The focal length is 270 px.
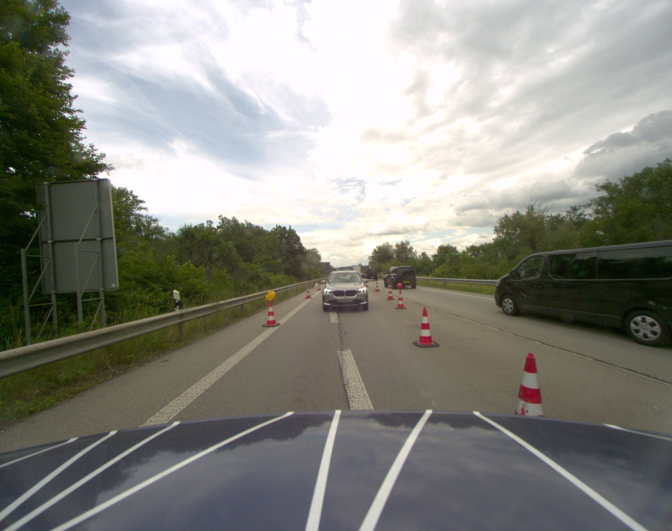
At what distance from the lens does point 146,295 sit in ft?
34.9

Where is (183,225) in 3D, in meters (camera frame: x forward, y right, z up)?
(17.51, -9.77, 2.54)

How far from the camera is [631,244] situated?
39486 millimetres

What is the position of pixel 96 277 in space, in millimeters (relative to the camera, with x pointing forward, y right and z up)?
(5780, -5083, -272)

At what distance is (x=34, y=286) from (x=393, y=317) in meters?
9.92

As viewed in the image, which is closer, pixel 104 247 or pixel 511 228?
pixel 104 247

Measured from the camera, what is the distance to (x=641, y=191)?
51.2 m

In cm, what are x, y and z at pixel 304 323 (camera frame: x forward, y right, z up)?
(895, -104, -196)

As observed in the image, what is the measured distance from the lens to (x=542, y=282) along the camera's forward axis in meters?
6.90

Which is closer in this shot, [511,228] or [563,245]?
[563,245]

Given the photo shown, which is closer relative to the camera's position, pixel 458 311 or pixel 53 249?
pixel 53 249

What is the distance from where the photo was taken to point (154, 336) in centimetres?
553

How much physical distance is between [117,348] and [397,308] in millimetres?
8576

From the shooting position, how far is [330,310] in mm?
11732

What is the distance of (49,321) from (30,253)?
2.25m

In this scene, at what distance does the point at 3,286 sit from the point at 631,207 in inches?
2493

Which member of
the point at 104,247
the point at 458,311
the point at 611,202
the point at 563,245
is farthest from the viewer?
the point at 611,202

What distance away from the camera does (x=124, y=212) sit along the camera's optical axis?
7.49 m

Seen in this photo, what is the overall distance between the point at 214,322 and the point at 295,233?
33119 mm

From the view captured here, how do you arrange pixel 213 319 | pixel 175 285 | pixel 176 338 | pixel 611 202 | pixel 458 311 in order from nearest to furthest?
pixel 176 338 < pixel 213 319 < pixel 458 311 < pixel 175 285 < pixel 611 202

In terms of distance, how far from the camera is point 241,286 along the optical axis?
15500 millimetres

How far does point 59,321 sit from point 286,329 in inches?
217

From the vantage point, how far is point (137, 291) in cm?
1027
